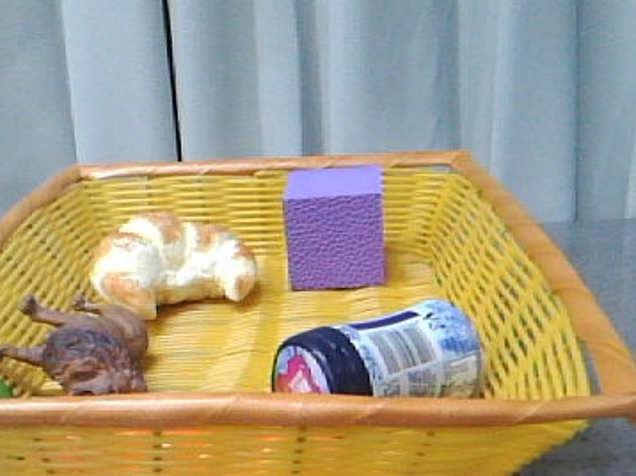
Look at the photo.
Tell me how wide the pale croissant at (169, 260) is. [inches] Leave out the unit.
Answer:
2.2
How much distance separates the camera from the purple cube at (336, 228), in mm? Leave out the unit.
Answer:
526
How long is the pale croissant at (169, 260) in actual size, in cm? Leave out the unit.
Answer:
9.5
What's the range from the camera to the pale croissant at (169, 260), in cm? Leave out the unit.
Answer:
51.9
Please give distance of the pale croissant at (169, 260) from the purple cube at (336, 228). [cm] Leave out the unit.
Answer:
10.2
